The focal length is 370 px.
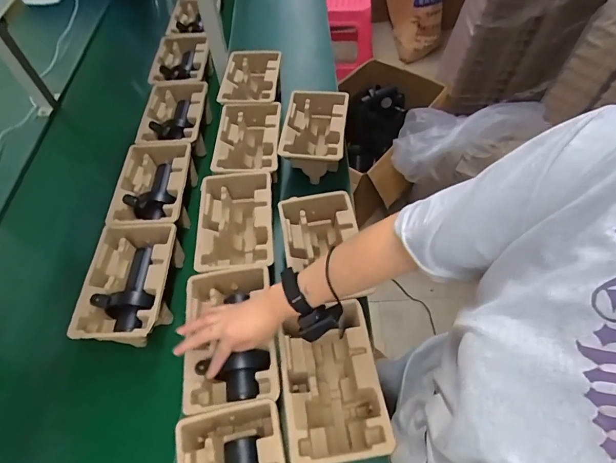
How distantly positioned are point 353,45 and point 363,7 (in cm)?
40.2

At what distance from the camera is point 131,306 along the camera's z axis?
644mm

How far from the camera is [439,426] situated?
0.350 meters

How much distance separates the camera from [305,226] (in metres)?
0.734

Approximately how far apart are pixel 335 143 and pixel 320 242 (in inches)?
8.88

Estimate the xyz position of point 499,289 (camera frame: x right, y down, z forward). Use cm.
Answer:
(16.4, 4.9, 31.4)

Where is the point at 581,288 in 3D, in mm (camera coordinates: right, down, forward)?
(160, 33, 215)

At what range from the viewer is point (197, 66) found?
38.53 inches

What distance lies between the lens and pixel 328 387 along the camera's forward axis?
625 millimetres

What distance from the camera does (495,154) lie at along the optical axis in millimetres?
1055

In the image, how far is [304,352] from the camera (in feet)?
2.003

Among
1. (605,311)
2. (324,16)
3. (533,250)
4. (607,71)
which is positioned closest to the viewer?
(605,311)

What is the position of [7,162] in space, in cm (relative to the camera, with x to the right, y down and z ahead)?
(-81.2, -18.6, 99.4)

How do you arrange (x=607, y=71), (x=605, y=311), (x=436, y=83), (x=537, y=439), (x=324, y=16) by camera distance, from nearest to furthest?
(x=605, y=311), (x=537, y=439), (x=607, y=71), (x=324, y=16), (x=436, y=83)

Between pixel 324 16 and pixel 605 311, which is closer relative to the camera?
pixel 605 311

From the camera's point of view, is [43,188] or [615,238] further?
[43,188]

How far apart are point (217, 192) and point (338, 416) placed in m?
0.491

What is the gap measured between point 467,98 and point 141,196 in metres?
1.397

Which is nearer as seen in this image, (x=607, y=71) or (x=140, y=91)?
(x=607, y=71)

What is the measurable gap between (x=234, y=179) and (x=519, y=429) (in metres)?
0.669

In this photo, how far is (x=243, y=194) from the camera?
32.32 inches

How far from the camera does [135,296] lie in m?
0.653

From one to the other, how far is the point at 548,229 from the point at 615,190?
0.155 feet
